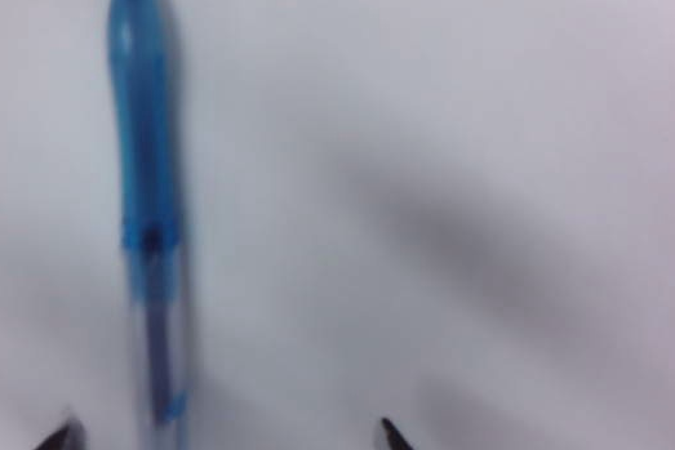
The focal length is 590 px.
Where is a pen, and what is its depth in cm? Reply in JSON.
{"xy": [151, 239], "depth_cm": 11.7}
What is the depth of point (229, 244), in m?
0.121
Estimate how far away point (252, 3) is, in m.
0.106
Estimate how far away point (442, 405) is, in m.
0.127
